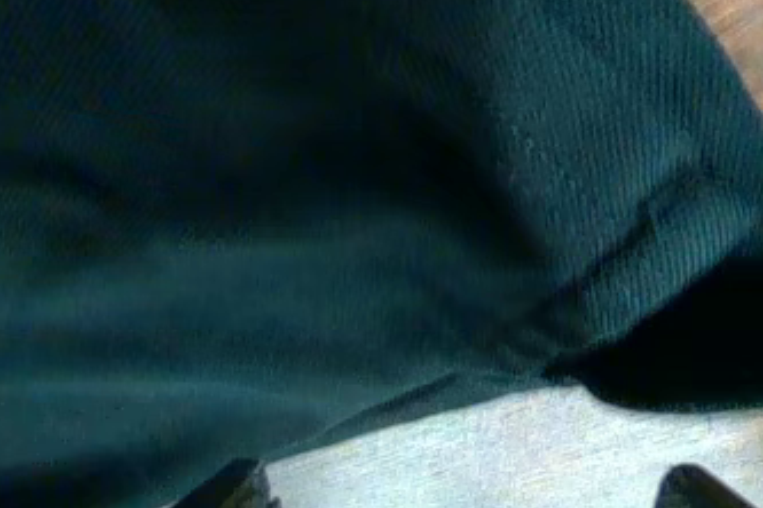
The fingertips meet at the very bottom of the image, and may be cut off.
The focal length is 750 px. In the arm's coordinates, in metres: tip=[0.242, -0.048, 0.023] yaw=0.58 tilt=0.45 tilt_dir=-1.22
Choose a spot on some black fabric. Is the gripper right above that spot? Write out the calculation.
Black fabric: at (260, 152)
Going straight down, the gripper lands at: (484, 326)
Gap right in the image ~ -0.030 m
Gap up in the image ~ 0.027 m
Image right, in the arm's axes = (cos(yaw), sin(yaw)) = (cos(0.58), sin(0.58)) = (0.836, 0.548)
Image up, in the arm's axes = (-sin(yaw), cos(yaw)) = (-0.548, 0.836)
Move = gap right * image right + gap up * image up = -0.030 * (0.836, 0.548) + 0.027 * (-0.548, 0.836) = (-0.040, 0.006) m
Goal = tip + move = (0.242, -0.048) + (-0.040, 0.006) = (0.202, -0.042) m
Distance to move = sqrt((-0.040)**2 + 0.006**2) = 0.040 m
Lined up (within 0.02 m)? 0.040 >= 0.02, so no
